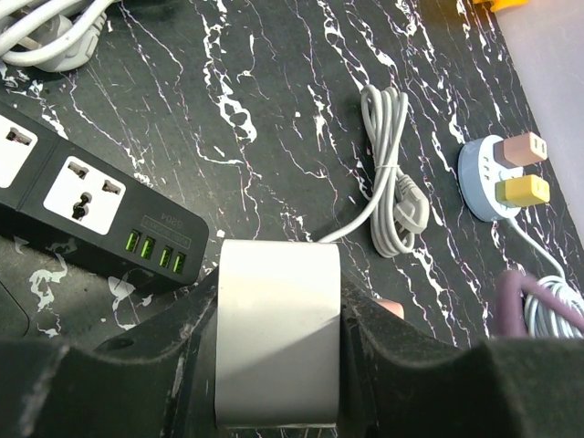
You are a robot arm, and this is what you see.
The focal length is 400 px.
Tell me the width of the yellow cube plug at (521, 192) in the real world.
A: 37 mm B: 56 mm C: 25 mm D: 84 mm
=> A
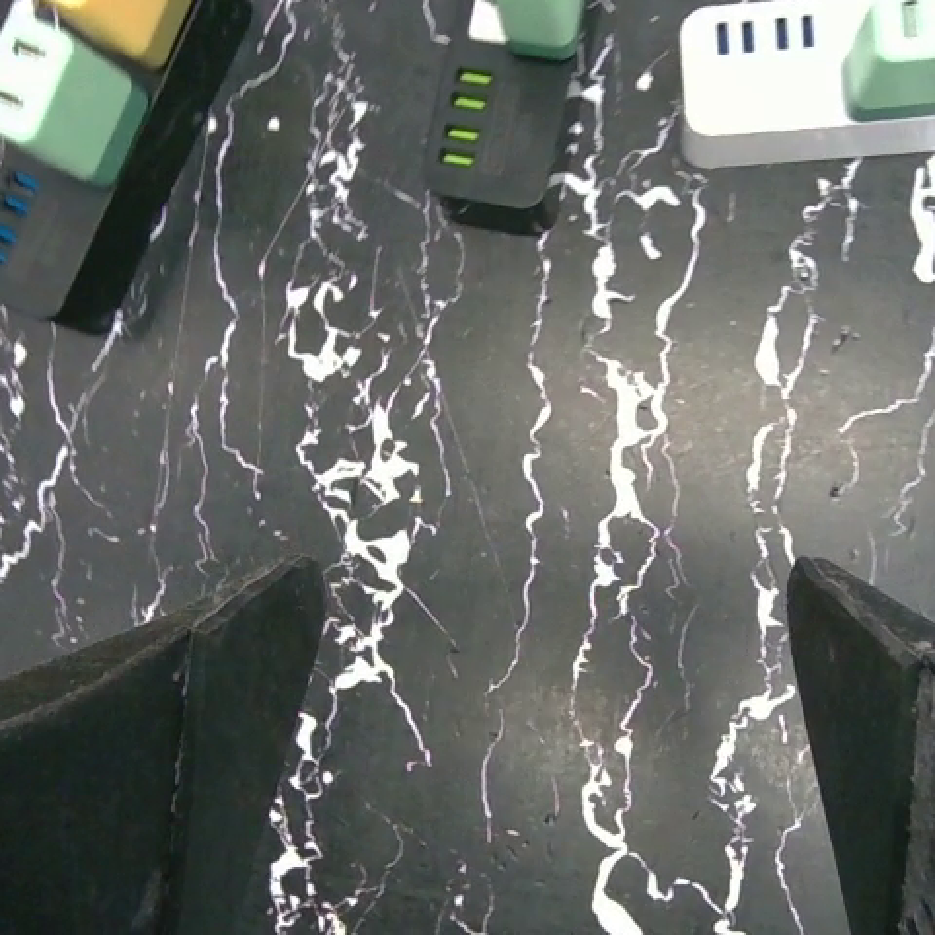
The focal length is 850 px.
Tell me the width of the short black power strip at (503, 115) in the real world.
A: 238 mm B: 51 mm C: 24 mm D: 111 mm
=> B
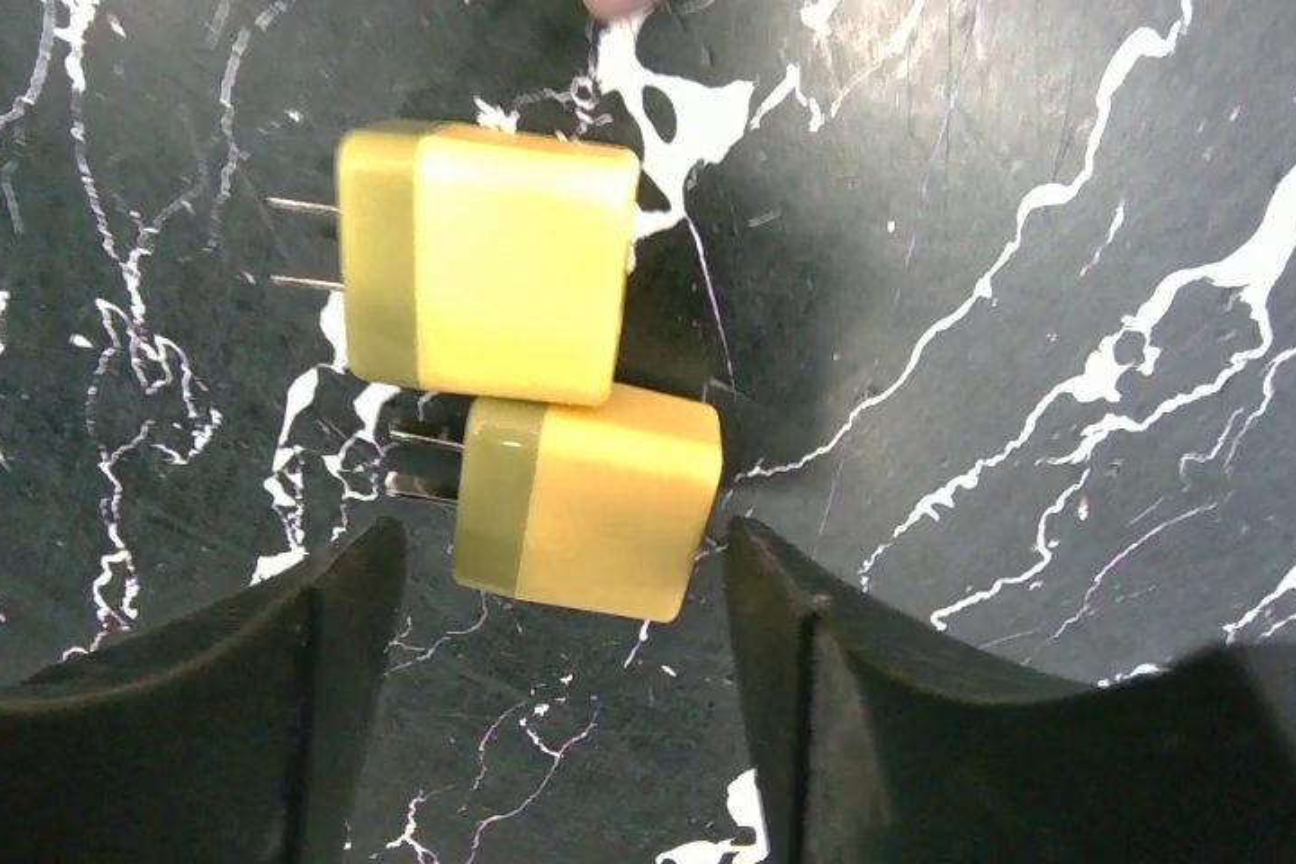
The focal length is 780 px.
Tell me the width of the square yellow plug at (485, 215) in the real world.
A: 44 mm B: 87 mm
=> A
